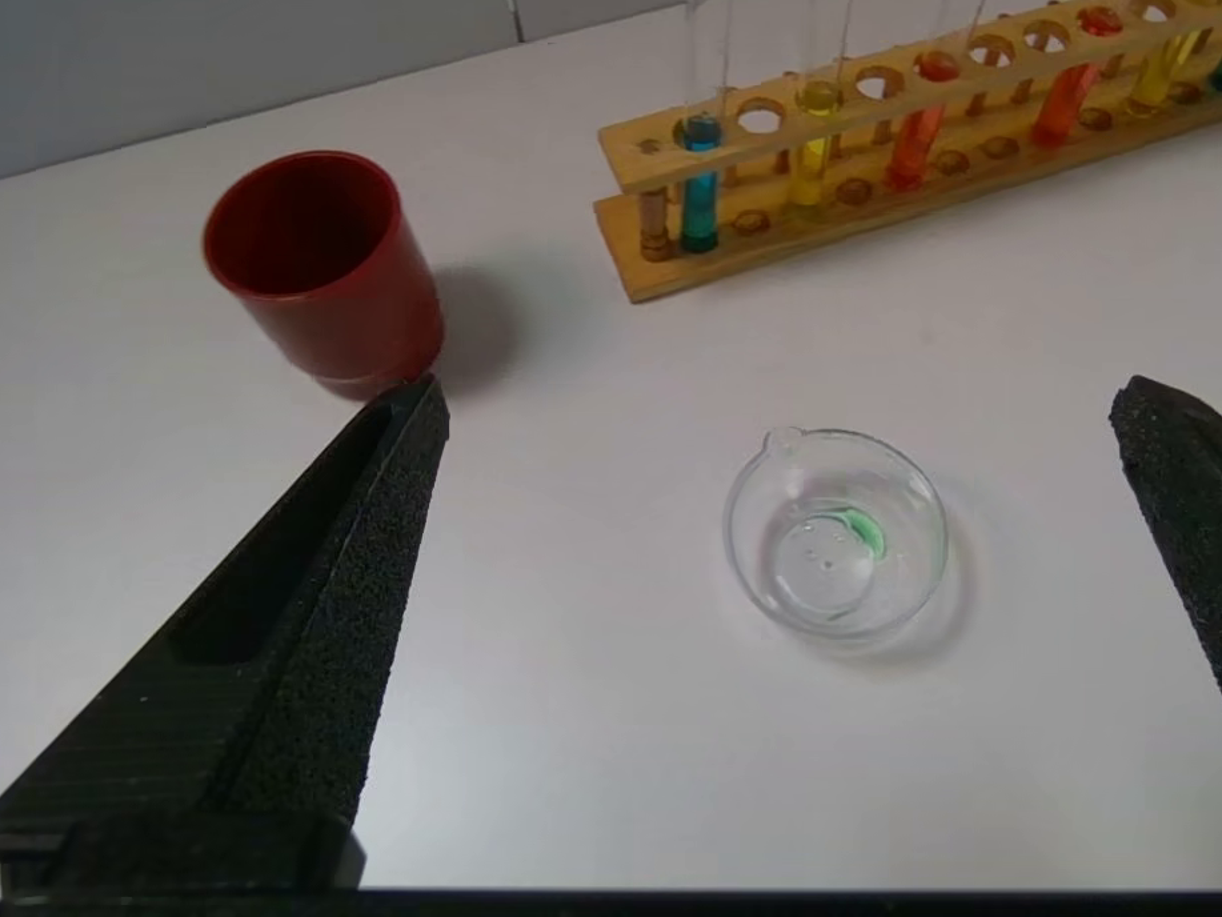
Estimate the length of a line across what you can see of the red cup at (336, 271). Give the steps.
Real size ≈ 7.2 cm
Edges: (248, 311), (414, 238)
Size in pixels = √((414 − 248)² + (311 − 238)²) = 181 px
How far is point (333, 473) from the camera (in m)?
0.099
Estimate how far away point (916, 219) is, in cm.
46.7
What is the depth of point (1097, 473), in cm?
39.3
